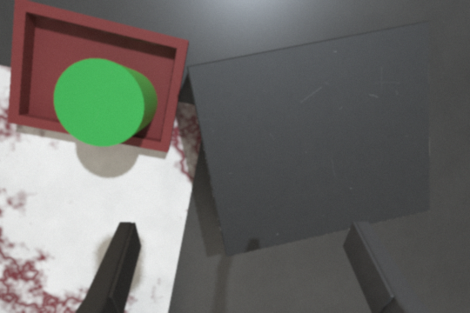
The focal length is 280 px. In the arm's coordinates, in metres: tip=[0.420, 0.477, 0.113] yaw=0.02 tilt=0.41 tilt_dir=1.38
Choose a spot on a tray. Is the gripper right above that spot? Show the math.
Tray: at (73, 42)
Spot straight below the gripper: (221, 174)
Gap right in the picture ~ -0.103 m
Gap up in the picture ~ 0.089 m
Picture right, in the arm's axes = (cos(yaw), sin(yaw)) = (cos(0.02), sin(0.02)) = (1.000, 0.020)
Picture up, in the arm's axes = (-sin(yaw), cos(yaw)) = (-0.020, 1.000)
Move = gap right * picture right + gap up * picture up = -0.103 * (1.000, 0.020) + 0.089 * (-0.020, 1.000) = (-0.105, 0.087) m
Goal = tip + move = (0.420, 0.477) + (-0.105, 0.087) = (0.315, 0.564) m
Length of the move = sqrt((-0.105)**2 + 0.087**2) = 0.136 m
Lined up (within 0.02 m)? 0.136 >= 0.02, so no
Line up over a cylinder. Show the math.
Cylinder: at (103, 102)
Spot straight below the gripper: (221, 174)
Gap right in the picture ~ -0.067 m
Gap up in the picture ~ 0.048 m
Picture right, in the arm's axes = (cos(yaw), sin(yaw)) = (cos(0.02), sin(0.02)) = (1.000, 0.020)
Picture up, in the arm's axes = (-sin(yaw), cos(yaw)) = (-0.020, 1.000)
Move = gap right * picture right + gap up * picture up = -0.067 * (1.000, 0.020) + 0.048 * (-0.020, 1.000) = (-0.068, 0.047) m
Goal = tip + move = (0.420, 0.477) + (-0.068, 0.047) = (0.352, 0.524) m
Length of the move = sqrt((-0.068)**2 + 0.047**2) = 0.083 m
Already lined up (within 0.02 m)? 0.083 >= 0.02, so no
